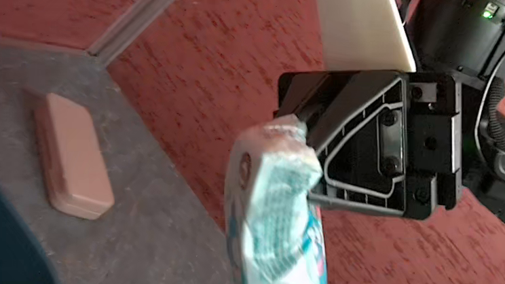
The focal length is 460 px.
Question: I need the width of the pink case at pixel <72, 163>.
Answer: Probably around 6.8 cm.

